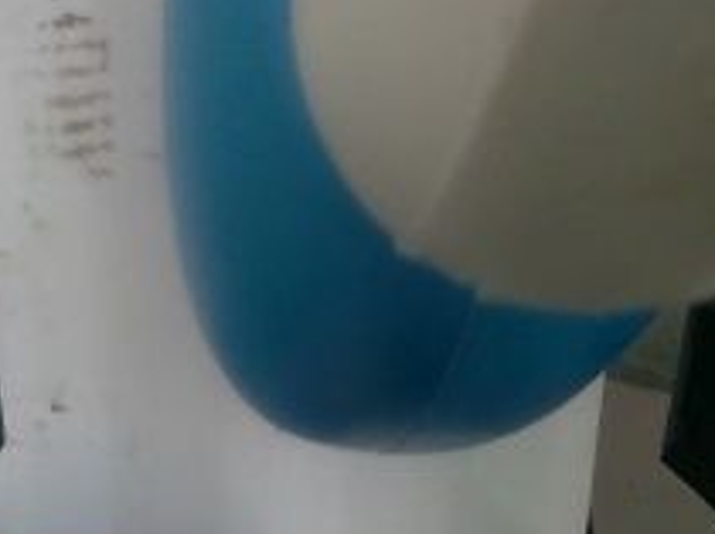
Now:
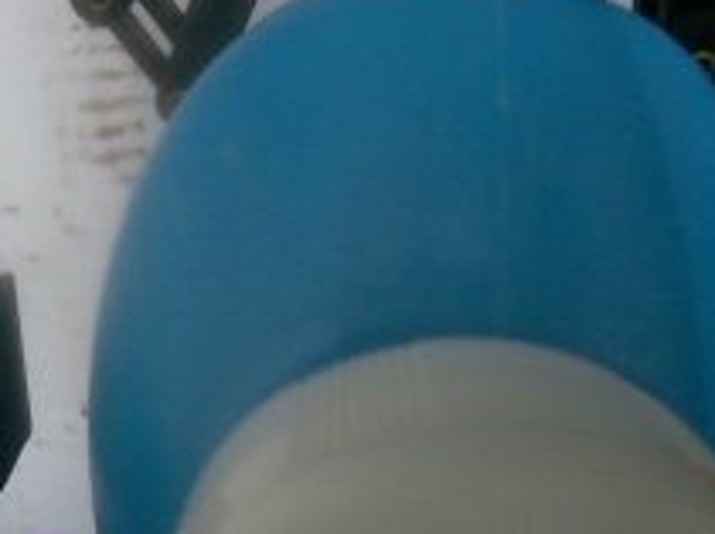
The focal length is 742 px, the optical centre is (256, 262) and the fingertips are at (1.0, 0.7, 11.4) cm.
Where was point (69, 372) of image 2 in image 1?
[39, 368]
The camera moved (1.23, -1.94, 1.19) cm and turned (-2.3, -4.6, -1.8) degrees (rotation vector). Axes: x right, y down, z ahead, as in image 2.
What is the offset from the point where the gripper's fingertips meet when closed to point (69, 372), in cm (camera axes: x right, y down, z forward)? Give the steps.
Same point in image 1: (39, 368)
Lens distortion: small
With the camera's turn undone = (39, 368) rotated by (2.3, 4.6, 1.8) degrees = (101, 330)
Disparity in y = 330 − 372 = -42 px
Pixels from centre = 330 − 262 = 68 px
Depth = (focal length × move down − pixels from centre × move ahead) / disparity = (742 × (-1.94) − 68 × 1.19) / (-42) = (-1439.48 − 80.92) / (-42) = -1520.4 / (-42) = 36.2 cm
Right of the camera = (x − centre x) × depth / focal length = (69 − 256) × 36.2 / 742 = -9.1 cm
Down from the camera = (y − centre y) × depth / focal length = (372 − 262) × 36.2 / 742 = 5.4 cm
From the fingertips = (right, down, depth) − fingertips = (-9.1, 5.4, 36.2) − (1.0, 0.7, 11.4) = (-10.1, 4.7, 24.8) cm
Would closing now pinch that exact spot? no
